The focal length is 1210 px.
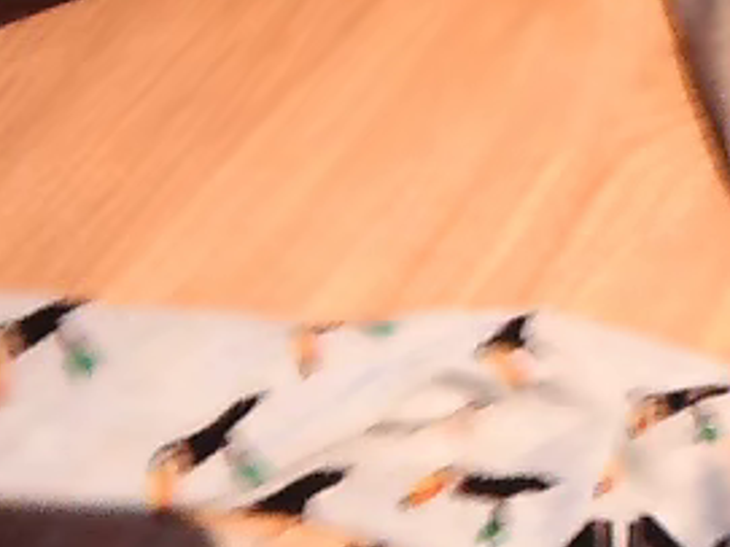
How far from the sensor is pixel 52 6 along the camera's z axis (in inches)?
13.28

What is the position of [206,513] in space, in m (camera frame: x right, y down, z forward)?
(-0.034, 0.052, 0.274)

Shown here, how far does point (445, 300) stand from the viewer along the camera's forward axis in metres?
0.308

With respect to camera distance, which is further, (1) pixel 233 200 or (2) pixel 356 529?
(1) pixel 233 200

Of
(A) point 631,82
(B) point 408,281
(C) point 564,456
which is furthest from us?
(A) point 631,82

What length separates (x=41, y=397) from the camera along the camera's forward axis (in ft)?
0.883

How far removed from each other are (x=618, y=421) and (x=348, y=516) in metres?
0.065

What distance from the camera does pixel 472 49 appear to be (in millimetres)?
347

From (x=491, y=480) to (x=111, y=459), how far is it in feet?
0.266

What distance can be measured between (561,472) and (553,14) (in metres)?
0.149

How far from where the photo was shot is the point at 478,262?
31.4 cm

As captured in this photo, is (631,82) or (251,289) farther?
(631,82)

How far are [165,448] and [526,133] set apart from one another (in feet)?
0.433

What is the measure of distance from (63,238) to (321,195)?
6.2 cm

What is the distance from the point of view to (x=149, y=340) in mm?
276

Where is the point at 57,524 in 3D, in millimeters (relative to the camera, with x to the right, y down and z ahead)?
(-62, 52, 266)

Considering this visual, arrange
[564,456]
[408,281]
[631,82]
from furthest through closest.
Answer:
[631,82], [408,281], [564,456]

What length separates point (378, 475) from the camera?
27.7 centimetres

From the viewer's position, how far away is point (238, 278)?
30.5 centimetres

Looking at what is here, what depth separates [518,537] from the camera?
0.268 m

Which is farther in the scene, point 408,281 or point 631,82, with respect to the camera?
point 631,82

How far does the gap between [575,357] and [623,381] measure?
0.55 inches

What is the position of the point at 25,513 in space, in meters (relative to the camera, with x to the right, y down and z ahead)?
(-0.068, 0.049, 0.266)
